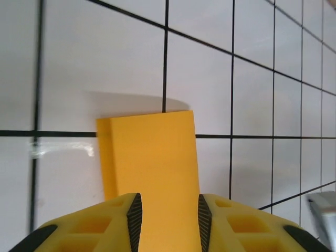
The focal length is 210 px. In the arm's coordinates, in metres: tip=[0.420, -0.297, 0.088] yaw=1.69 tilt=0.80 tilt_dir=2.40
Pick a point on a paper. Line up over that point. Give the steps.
Paper: at (152, 158)
Going straight down, the gripper lands at: (104, 174)
Gap right in the image: about 0.042 m
Gap up in the image: about 0.009 m
Image right, in the arm's axes = (cos(yaw), sin(yaw)) = (cos(1.69), sin(1.69)) = (-0.119, 0.993)
Image up, in the arm's axes = (-sin(yaw), cos(yaw)) = (-0.993, -0.119)
Move = gap right * image right + gap up * image up = 0.042 * (-0.119, 0.993) + 0.009 * (-0.993, -0.119) = (-0.014, 0.041) m
Target = tip + move = (0.420, -0.297) + (-0.014, 0.041) = (0.406, -0.256) m
Length of the move = sqrt((-0.014)^2 + 0.041^2) = 0.043 m
Already lined up (within 0.02 m)? 0.043 >= 0.02, so no
